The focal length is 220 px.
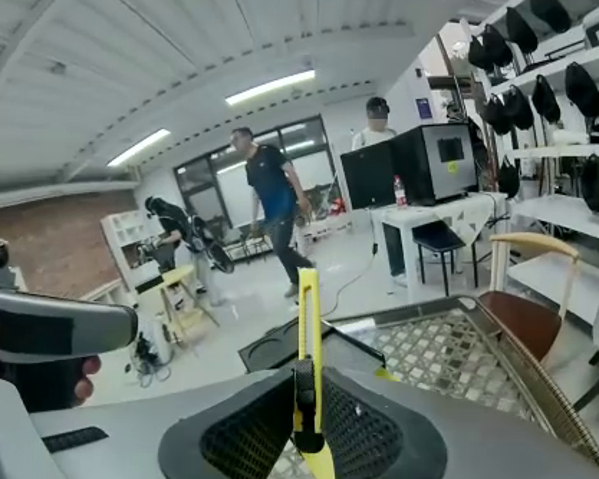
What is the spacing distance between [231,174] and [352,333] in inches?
173.14

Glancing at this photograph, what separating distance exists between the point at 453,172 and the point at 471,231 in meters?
0.362

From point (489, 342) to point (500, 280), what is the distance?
1.309 m

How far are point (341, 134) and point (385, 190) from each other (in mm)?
3126

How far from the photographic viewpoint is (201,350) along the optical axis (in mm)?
1698

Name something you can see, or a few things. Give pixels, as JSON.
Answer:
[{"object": "knife", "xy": [306, 344]}]

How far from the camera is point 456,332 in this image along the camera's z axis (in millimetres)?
396

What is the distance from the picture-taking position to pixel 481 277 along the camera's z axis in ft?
4.734

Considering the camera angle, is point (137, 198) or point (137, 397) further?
point (137, 198)

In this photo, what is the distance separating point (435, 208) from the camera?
111.4cm

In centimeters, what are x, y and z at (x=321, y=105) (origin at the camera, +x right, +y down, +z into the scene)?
(40.7, -264.9, 395.4)

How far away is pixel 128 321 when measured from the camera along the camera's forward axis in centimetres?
10.6

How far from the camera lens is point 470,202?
1.059 meters

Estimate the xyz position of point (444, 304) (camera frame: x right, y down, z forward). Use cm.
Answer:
(38.3, 16.5, 48.7)

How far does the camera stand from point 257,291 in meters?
2.666

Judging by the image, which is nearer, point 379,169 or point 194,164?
point 379,169

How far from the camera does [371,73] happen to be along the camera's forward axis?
327.8cm

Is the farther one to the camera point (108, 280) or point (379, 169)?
point (108, 280)
